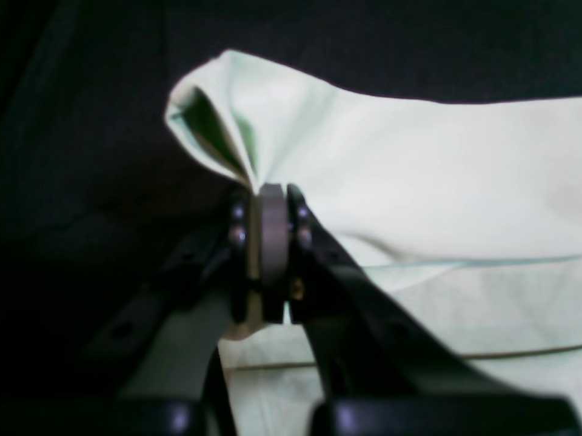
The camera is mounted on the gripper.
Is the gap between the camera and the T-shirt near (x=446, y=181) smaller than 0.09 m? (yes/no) no
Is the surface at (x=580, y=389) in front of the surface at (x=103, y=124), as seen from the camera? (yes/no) yes
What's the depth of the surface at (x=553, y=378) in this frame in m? 0.165
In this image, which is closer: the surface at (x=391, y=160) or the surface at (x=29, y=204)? surface at (x=391, y=160)
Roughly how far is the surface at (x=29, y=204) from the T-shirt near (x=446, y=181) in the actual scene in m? 0.273
